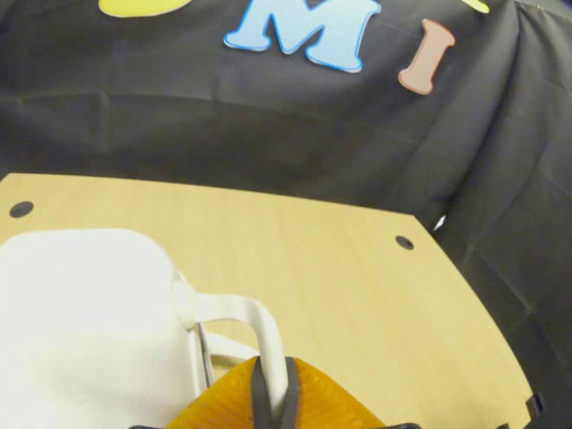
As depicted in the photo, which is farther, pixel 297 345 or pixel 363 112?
pixel 363 112

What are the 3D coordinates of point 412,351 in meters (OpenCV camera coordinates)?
(0.244, 0.287, 0.423)

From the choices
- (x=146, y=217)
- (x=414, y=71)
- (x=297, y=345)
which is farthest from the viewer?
(x=414, y=71)

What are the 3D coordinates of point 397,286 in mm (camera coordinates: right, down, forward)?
(259, 183, 578)

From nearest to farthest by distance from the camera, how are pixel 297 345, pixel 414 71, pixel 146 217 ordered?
pixel 297 345 < pixel 146 217 < pixel 414 71

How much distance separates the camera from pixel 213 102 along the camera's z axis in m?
0.736

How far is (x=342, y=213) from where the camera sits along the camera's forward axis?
0.794 meters

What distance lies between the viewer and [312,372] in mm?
116

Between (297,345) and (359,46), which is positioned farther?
(359,46)

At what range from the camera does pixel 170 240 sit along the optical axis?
0.499 metres

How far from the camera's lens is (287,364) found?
4.86 inches

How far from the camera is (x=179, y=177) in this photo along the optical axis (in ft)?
2.729

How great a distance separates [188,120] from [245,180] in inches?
11.35

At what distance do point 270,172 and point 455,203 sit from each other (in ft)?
2.747

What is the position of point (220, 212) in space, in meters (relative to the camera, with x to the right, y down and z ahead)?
(-0.150, -0.007, 0.626)

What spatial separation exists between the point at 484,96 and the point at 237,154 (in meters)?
1.038

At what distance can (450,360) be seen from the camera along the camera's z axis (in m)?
0.415

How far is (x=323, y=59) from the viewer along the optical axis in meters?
0.708

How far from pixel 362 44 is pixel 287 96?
32.6 centimetres

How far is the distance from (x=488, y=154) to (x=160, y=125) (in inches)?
48.85

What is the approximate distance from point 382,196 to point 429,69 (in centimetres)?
59.0

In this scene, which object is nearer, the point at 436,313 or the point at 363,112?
the point at 436,313

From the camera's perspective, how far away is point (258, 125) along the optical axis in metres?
0.796
